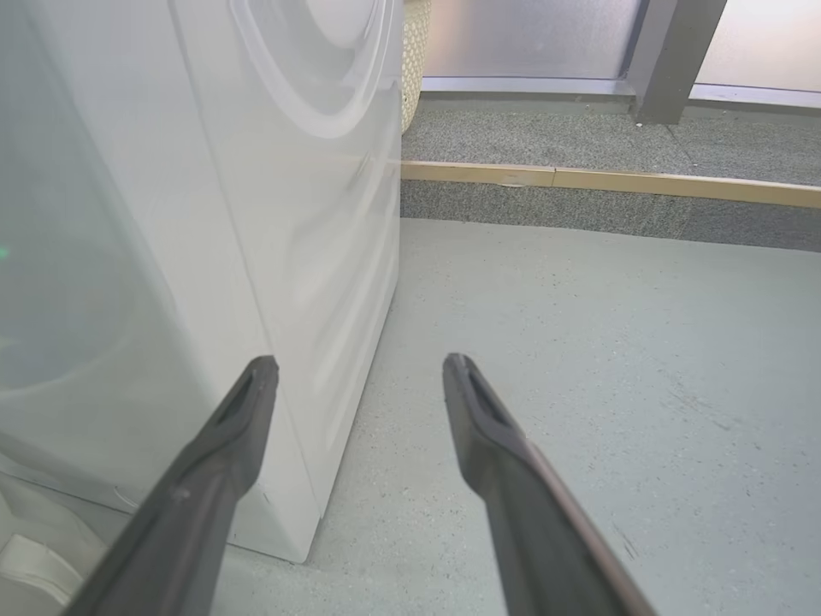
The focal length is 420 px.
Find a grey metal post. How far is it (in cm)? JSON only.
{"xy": [664, 67], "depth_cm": 75.4}
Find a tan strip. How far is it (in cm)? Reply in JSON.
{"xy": [751, 191], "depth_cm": 65.7}
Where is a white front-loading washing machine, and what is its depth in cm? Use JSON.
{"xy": [109, 165], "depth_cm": 11.7}
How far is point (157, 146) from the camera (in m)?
0.134
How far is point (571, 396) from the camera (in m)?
0.524
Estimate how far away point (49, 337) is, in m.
0.184
